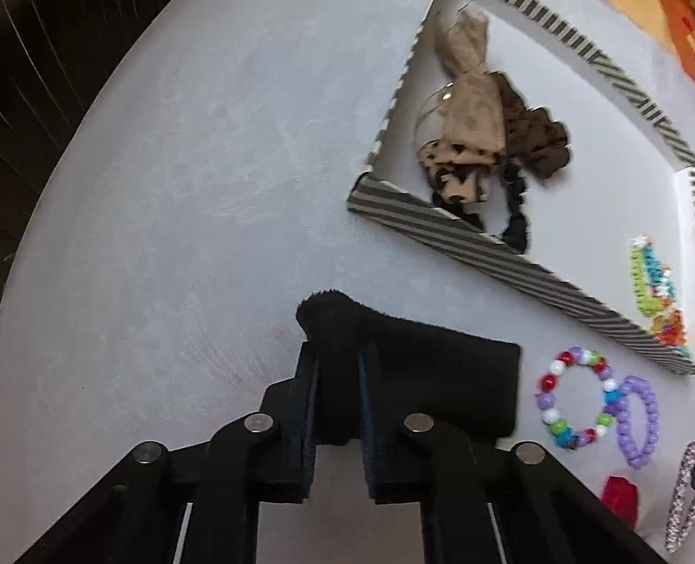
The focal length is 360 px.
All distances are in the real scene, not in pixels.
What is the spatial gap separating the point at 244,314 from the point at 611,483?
9.97 inches

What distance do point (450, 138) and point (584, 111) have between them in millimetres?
191

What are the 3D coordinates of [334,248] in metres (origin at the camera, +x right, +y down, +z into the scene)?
(-0.006, -0.014, 0.156)

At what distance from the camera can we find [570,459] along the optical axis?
0.546 ft

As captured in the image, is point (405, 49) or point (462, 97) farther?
point (405, 49)

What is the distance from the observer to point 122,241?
0.433 ft

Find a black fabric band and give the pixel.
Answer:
(429, 371)

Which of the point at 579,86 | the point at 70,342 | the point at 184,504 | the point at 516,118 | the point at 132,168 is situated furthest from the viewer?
the point at 579,86

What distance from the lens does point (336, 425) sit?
0.112 meters

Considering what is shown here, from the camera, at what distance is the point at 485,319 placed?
16.9cm

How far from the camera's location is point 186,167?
0.145 metres

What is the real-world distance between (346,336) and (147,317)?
8.1 cm

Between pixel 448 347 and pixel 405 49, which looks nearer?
pixel 448 347

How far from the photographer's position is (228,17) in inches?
6.56

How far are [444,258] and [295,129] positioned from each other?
95 millimetres

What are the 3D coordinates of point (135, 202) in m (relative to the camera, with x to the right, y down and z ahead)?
(-0.092, -0.033, 0.136)

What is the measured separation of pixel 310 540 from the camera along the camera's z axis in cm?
12.7

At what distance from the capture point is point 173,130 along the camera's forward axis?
147 mm
